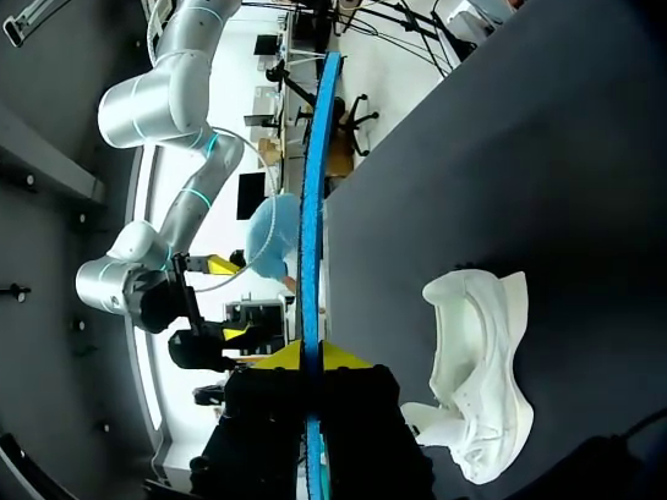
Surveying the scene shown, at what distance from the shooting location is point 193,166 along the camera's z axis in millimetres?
2908

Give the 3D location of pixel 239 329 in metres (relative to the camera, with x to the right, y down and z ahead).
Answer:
(-0.134, 0.116, 0.344)

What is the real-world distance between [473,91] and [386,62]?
2131 mm

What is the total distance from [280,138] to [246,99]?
3.717 ft

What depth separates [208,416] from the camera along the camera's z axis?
108.04 inches

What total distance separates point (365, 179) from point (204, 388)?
106.68 inches

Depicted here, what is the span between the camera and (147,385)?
2278mm

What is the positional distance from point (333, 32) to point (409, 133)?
3.974m

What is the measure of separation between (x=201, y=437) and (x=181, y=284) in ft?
12.939

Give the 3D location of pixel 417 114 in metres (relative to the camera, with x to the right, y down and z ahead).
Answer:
(0.163, -0.251, 0.419)

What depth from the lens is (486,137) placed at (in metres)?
0.278

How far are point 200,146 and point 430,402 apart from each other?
802 millimetres

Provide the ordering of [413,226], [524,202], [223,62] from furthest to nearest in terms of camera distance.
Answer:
[223,62]
[413,226]
[524,202]

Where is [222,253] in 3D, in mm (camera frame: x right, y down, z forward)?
(-1369, 51, 2985)

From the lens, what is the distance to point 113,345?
6.993ft

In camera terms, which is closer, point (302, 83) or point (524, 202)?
point (524, 202)

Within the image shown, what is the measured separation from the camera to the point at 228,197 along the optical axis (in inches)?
120.04

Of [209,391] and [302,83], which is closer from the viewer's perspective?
[209,391]

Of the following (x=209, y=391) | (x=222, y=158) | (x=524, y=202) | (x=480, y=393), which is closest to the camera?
(x=480, y=393)

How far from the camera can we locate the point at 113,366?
2.094 meters

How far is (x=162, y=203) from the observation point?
2.764 m

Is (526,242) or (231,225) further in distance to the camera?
(231,225)

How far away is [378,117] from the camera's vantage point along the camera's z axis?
207.4 cm
